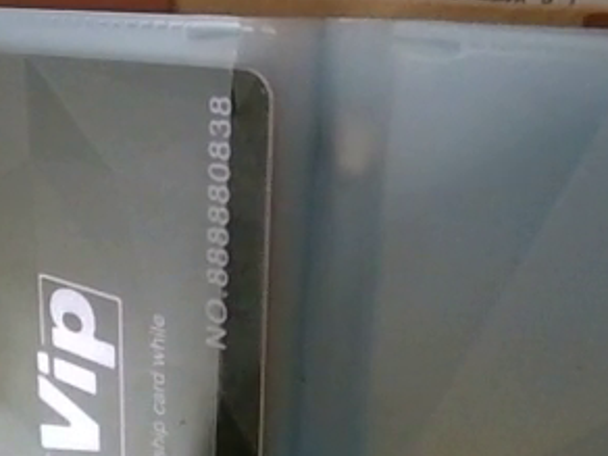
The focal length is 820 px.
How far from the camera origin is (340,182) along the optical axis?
0.260 ft

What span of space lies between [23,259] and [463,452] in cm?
5.9

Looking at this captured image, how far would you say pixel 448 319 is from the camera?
3.00 inches

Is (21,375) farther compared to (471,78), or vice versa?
(21,375)

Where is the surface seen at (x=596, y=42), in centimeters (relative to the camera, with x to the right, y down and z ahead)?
(2.3, -1.5, 6.7)

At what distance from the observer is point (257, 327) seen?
8.6 centimetres

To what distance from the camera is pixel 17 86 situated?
96 millimetres

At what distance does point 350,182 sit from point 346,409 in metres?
0.024

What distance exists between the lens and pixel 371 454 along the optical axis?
0.274 ft

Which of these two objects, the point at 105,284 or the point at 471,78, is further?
the point at 105,284

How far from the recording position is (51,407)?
0.346ft

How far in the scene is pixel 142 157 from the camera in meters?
0.088

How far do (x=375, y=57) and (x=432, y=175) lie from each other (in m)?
0.012

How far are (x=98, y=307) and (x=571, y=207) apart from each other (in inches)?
2.18

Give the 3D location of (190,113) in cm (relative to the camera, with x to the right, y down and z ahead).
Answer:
(-1.2, -1.2, 8.4)

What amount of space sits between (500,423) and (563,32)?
0.034m

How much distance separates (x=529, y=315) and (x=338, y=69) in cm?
2.8

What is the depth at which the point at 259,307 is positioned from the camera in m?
0.085

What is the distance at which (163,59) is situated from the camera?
0.275 feet

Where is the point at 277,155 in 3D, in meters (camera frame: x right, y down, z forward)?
(-0.003, -0.007, 0.081)
